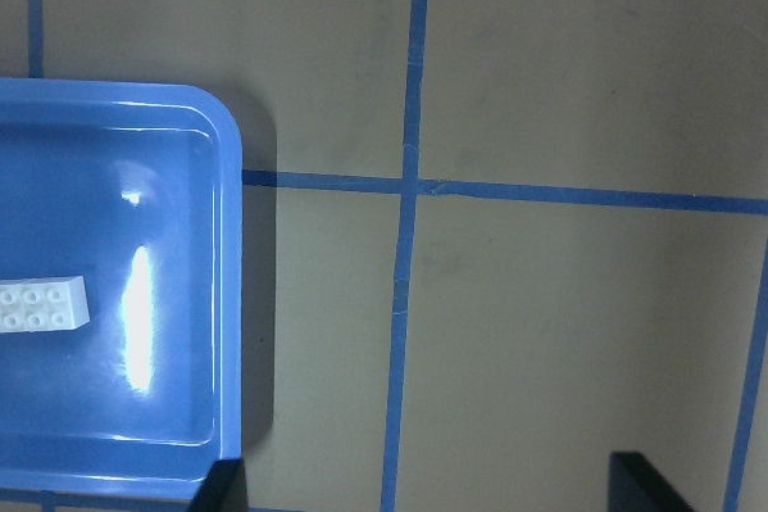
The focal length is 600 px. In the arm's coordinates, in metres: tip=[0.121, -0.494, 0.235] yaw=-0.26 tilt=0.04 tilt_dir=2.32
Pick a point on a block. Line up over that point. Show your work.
Block: at (27, 304)
Going straight down, the gripper lands at: (411, 310)
Gap right in the picture ≈ -0.250 m
Gap up in the picture ≈ 0.012 m
Picture right, in the arm's axes = (cos(yaw), sin(yaw)) = (cos(-0.26), sin(-0.26)) = (0.966, -0.257)
Picture up, in the arm's axes = (-sin(yaw), cos(yaw)) = (0.257, 0.966)
Move = gap right * picture right + gap up * picture up = -0.250 * (0.966, -0.257) + 0.012 * (0.257, 0.966) = (-0.238, 0.076) m
New position = tip + move = (0.121, -0.494) + (-0.238, 0.076) = (-0.117, -0.418) m
Length of the move = sqrt((-0.238)^2 + 0.076^2) = 0.250 m
Lined up to begin with (within 0.02 m)? 0.250 >= 0.02, so no
